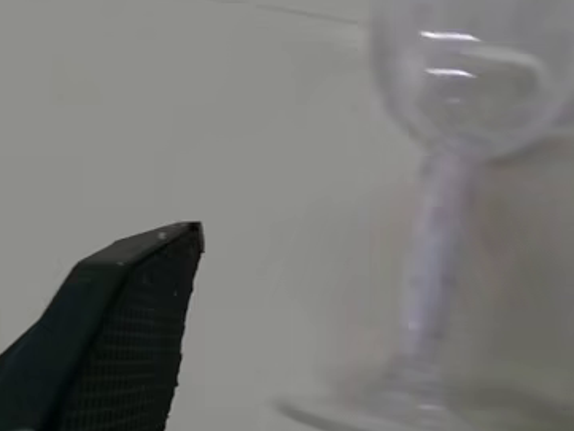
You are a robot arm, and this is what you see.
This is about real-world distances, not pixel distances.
The distance separating pixel column 126, row 304 and pixel column 145, row 385 is roughly 1.3 cm.
With pixel column 126, row 304 set to zero depth, pixel column 185, row 256 sits at 2.5 cm.
Pixel column 145, row 385 has a depth from the camera of 8.1 cm.
From the lens, pixel column 158, row 314 is about 8.5 cm away.
